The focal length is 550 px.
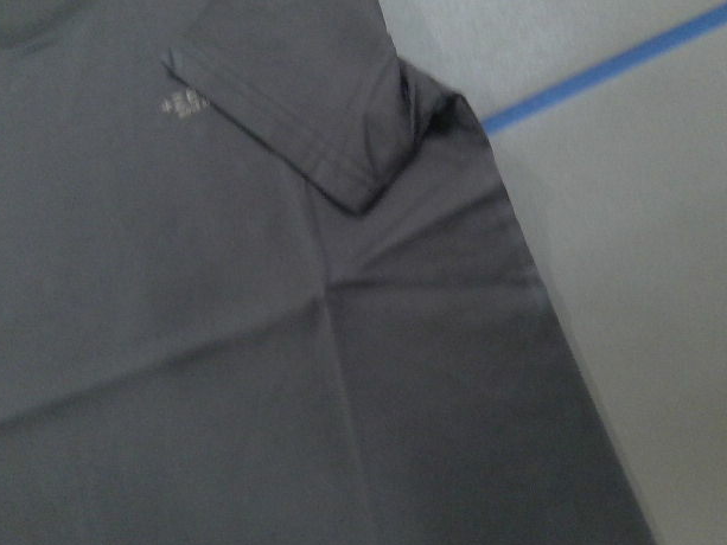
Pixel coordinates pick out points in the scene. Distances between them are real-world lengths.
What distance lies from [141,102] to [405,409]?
25.4 cm

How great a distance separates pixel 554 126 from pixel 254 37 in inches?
7.31

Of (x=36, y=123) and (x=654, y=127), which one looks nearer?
(x=654, y=127)

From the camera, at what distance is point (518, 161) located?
0.921 ft

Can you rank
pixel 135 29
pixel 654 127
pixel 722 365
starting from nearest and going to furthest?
1. pixel 722 365
2. pixel 654 127
3. pixel 135 29

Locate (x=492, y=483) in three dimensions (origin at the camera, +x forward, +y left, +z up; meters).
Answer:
(0.261, -0.062, -0.101)

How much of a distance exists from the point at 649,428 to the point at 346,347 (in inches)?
5.83

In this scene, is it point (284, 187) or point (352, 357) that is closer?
point (352, 357)

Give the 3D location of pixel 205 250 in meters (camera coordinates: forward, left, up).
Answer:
(0.322, 0.092, 0.013)

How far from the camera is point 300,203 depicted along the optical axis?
309 mm

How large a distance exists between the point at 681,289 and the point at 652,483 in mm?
89

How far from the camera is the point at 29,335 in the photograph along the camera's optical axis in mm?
350

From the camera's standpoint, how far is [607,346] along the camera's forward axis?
25.7 centimetres

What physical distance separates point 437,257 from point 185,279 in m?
0.149

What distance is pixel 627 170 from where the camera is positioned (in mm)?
265

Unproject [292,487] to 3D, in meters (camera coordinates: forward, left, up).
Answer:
(0.287, 0.037, -0.113)

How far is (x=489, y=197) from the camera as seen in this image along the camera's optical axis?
279 mm

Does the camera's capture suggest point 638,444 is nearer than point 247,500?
Yes

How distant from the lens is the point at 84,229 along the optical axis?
351mm

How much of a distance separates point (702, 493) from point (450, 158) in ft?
0.636

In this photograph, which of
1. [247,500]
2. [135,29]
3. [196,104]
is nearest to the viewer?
[247,500]

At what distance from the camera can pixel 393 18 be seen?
0.313 metres

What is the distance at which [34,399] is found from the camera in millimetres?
340
